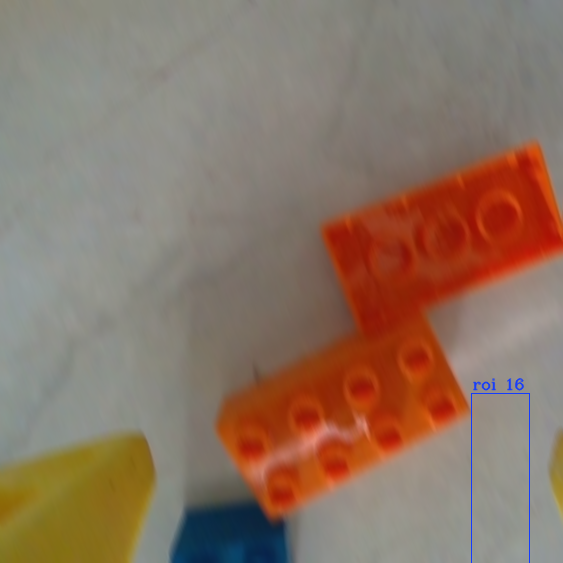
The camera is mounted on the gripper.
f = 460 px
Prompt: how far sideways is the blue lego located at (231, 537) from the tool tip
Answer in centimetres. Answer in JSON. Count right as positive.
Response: {"right_cm": -3.3}

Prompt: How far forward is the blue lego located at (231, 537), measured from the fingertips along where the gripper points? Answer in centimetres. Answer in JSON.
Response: {"answer_cm": 1.6}

